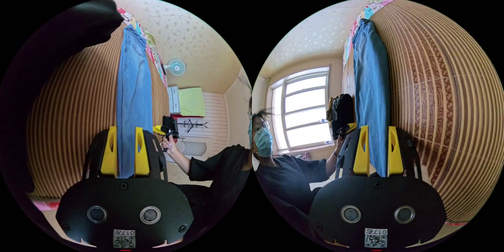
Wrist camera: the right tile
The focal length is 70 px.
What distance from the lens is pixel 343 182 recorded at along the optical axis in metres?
0.044

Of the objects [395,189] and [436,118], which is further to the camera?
[436,118]

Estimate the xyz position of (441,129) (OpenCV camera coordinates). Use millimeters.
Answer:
(68, 0, 63)

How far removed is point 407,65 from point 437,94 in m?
0.064

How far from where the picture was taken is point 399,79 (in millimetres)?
103

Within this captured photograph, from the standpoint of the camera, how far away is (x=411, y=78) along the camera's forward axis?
0.083 m

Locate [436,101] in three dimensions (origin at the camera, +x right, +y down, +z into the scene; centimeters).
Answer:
(6.2, -3.1, 6.3)

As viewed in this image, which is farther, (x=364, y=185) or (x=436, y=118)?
(x=436, y=118)

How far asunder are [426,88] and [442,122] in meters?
0.043

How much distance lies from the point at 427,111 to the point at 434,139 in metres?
0.034

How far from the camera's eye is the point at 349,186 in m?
0.042

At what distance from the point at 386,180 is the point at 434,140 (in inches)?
2.76

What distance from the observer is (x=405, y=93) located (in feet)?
0.327

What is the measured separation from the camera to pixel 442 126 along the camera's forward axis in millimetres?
61

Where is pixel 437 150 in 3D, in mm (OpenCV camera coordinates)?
(70, 25, 70)

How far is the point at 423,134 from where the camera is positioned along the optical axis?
0.086 metres

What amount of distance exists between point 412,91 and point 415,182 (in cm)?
10.5

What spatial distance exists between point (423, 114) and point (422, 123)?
12 mm

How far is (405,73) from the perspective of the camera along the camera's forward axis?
8.8cm

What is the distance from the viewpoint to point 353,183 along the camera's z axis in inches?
1.74
